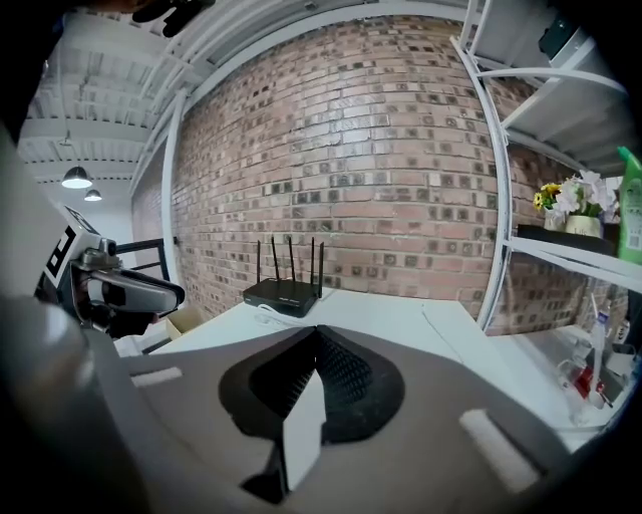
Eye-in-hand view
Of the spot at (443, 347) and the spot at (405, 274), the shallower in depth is the spot at (443, 347).
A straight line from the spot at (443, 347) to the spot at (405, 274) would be 0.296 metres long.
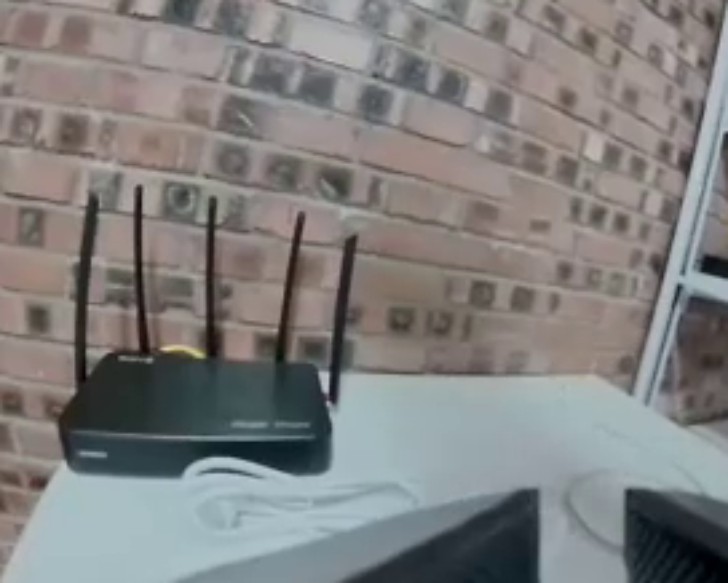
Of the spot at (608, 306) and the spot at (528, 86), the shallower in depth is the spot at (528, 86).
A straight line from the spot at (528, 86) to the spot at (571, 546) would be 0.633 metres long.
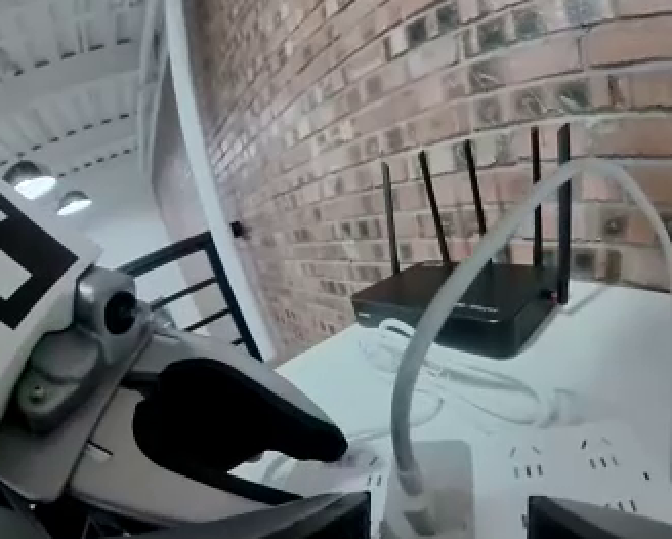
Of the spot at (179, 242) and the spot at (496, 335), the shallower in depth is the spot at (496, 335).
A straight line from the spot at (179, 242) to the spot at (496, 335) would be 1.590 metres long.
